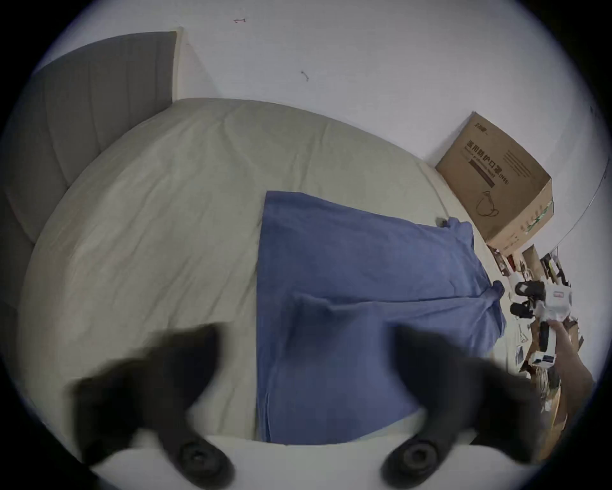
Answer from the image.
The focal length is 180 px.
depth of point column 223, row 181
The camera is 28 centimetres from point column 223, row 181.
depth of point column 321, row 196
The camera is 33 centimetres from point column 321, row 196.
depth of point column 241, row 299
The camera is 19 centimetres from point column 241, row 299.
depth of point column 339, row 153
The camera is 47 centimetres from point column 339, row 153.
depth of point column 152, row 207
The camera is 21 centimetres from point column 152, row 207.
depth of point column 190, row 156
The camera is 30 centimetres from point column 190, row 156.
